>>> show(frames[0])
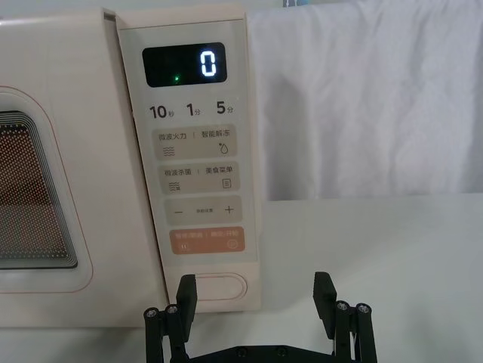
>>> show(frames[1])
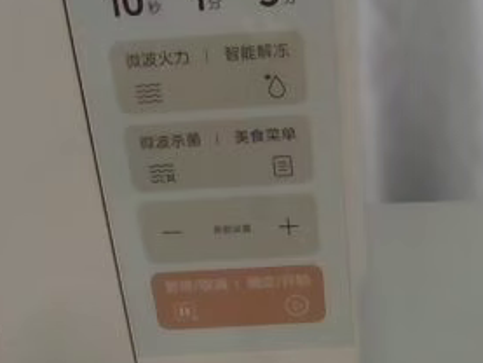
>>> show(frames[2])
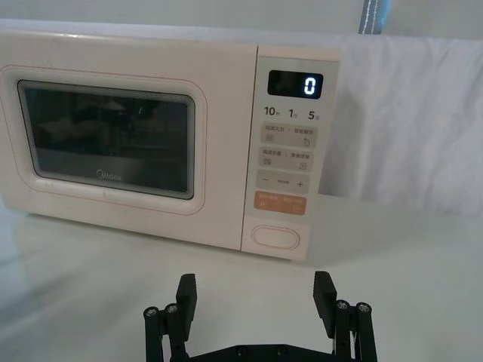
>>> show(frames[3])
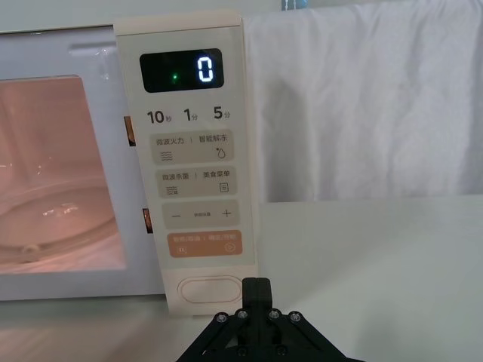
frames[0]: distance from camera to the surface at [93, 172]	22 centimeters
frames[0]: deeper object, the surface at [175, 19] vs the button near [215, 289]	The button near [215, 289]
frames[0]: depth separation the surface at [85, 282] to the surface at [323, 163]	30 centimeters
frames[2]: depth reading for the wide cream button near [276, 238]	36 centimeters
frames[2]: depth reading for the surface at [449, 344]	29 centimeters
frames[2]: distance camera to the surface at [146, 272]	35 centimeters
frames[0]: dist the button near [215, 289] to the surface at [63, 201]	14 centimeters
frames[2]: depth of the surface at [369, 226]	49 centimeters
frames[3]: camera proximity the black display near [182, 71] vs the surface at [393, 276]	The black display near [182, 71]
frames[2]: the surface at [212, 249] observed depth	39 centimeters
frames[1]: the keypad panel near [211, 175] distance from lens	22 centimeters
